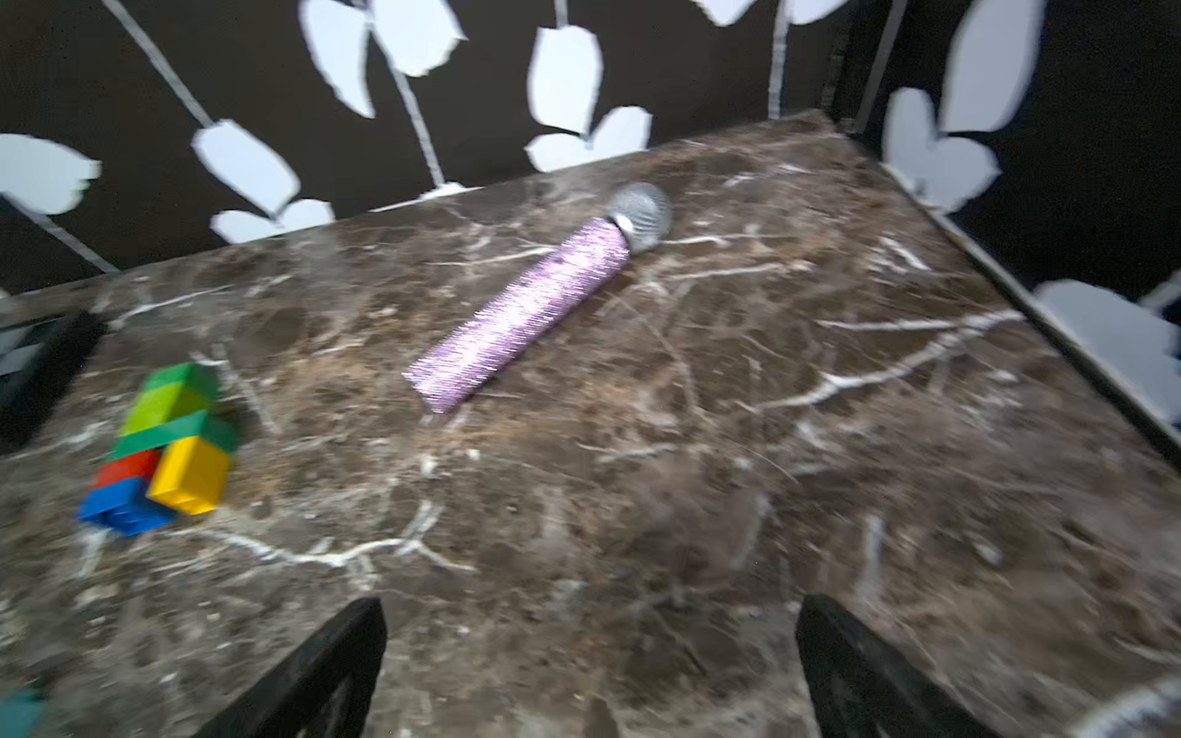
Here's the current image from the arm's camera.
Input: To reach the green brick near x=198, y=424 starting at the microphone, which would be the wrong way to move in the image, right or left?
Output: right
Input: For a person facing the camera, which one is on their left, the microphone or the green brick near x=198, y=424?
Output: the microphone
